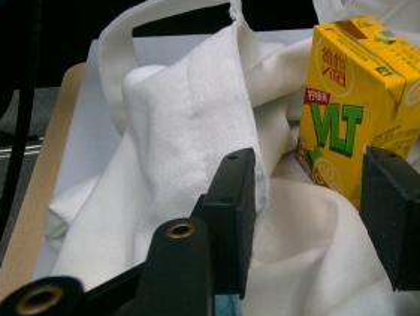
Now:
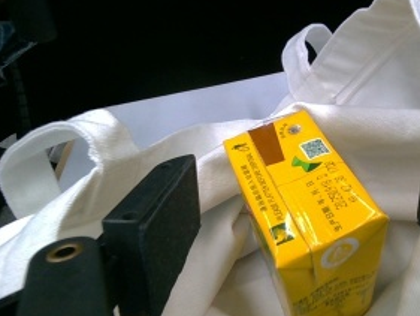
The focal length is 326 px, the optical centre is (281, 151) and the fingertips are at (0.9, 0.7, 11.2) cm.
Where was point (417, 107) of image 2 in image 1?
out of view
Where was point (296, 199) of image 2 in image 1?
[385, 56]
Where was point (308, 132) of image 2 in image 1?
[379, 26]
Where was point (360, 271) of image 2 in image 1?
[414, 124]
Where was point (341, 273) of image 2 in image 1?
[406, 119]
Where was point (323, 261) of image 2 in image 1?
[407, 96]
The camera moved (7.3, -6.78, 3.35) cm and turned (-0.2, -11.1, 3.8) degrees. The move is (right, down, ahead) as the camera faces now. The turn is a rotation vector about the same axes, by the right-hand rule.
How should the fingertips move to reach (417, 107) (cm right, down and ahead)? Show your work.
In image 1: out of view, so can't triangulate
Depth by eye ≈ 17.9 cm
Right of the camera = (x - centre x) × depth / focal length = (417 - 281) × 17.9 / 326 = 7.5 cm
Down from the camera = (y - centre y) × depth / focal length = (107 - 151) × 17.9 / 326 = -2.4 cm
From the fingertips = (right, down, depth) - fingertips = (7.5, -2.4, 17.9) - (0.9, 0.7, 11.2) = (6.6, -3.1, 6.7) cm
Between the fingers? no
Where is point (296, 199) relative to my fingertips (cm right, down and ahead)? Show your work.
In image 1: (385, 56)
Lens distortion: small
Without the rotation = (385, 56) rotated by (0.2, 11.1, -3.8) degrees = (453, 37)
Disparity in y = 37 - 199 = -162 px
Pixels from centre = 37 - 151 = -114 px
Depth = (focal length × move down - pixels from centre × move ahead) / disparity = (326 × (-6.78) - (-114) × 3.35) / (-162) = (-2210.28 - (-381.9)) / (-162) = -1828.38 / (-162) = 11.3 cm
Right of the camera = (x - centre x) × depth / focal length = (296 - 281) × 11.3 / 326 = 0.5 cm
Down from the camera = (y - centre y) × depth / focal length = (199 - 151) × 11.3 / 326 = 1.7 cm
From the fingertips = (right, down, depth) - fingertips = (0.5, 1.7, 11.3) - (0.9, 0.7, 11.2) = (-0.4, 1.0, 0.1) cm
Between the fingers? yes
